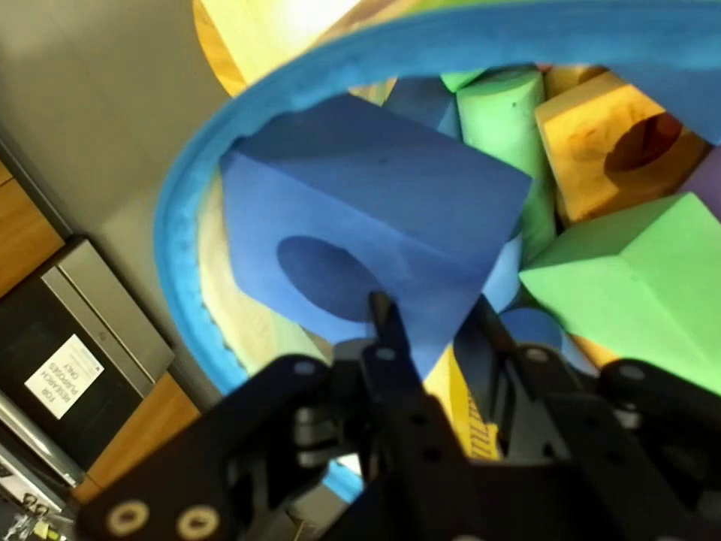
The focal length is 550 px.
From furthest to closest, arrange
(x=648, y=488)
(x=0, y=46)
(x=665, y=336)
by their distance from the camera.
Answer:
(x=0, y=46) → (x=665, y=336) → (x=648, y=488)

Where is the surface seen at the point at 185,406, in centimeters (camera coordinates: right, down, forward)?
(-91.5, 71.1, 282.7)

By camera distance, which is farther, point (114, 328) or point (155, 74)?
point (114, 328)

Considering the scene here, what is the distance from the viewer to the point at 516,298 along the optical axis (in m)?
0.268

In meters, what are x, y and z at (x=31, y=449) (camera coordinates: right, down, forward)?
(-1.297, 0.708, 2.109)

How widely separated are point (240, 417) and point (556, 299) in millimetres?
188

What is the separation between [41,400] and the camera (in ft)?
7.106

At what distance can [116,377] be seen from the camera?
246.6cm

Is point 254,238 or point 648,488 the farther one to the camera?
point 254,238

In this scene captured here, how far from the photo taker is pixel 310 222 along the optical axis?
0.501 feet

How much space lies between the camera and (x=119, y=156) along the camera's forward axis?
6.599ft

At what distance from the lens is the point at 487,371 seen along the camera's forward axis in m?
0.143

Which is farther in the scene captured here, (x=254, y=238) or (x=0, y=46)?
(x=0, y=46)

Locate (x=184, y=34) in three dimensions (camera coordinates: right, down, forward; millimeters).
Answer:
(-516, -690, 1590)

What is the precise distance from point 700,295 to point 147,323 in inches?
105.06

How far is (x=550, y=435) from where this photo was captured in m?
0.100

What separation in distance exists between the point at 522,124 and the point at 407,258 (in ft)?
0.456

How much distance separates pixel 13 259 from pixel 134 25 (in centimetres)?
116.3

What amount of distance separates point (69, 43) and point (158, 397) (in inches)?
64.89

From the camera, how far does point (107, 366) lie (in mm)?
2433

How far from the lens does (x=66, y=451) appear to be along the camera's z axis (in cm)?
223.1

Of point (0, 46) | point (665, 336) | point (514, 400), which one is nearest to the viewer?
point (514, 400)

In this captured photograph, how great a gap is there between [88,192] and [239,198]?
233.8 centimetres
